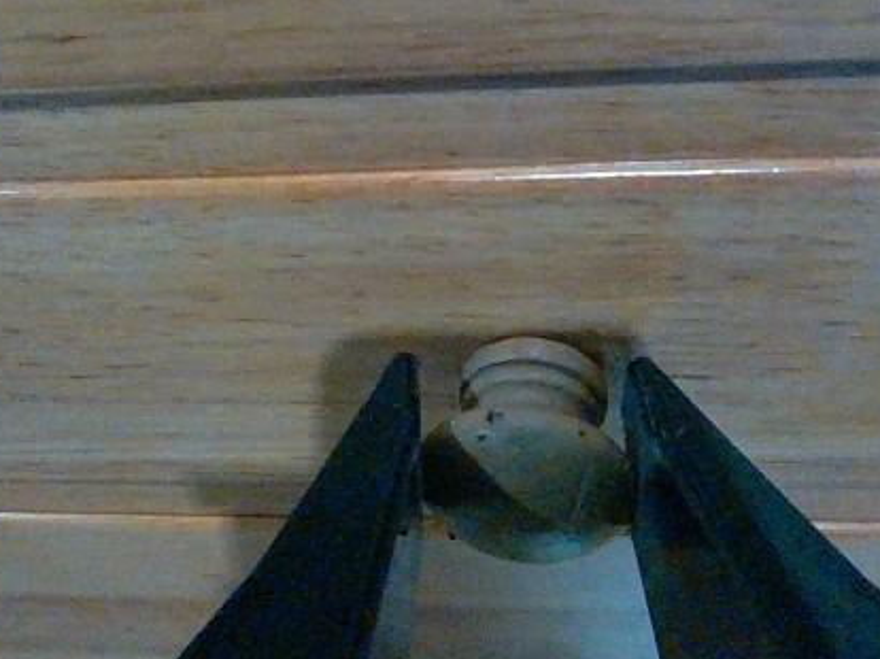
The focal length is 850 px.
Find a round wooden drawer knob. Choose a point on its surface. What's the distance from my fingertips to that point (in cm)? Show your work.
Where the fingertips would meet: pixel (517, 390), depth ≈ 10.2 cm
Round wooden drawer knob: pixel (530, 458), depth ≈ 8.9 cm
Forward = object depth − fingertip depth = 8.9 − 10.2 = -1.3 cm
Right of the fingertips ≈ 0.0 cm
Down from the fingertips ≈ 0.4 cm
Total distance = √(forward² + right² + down²) = √((-1.3)² + 0.0² + 0.4²) = 1.4 cm
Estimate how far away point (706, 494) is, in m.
0.08
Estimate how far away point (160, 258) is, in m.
0.10
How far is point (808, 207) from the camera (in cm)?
8.5
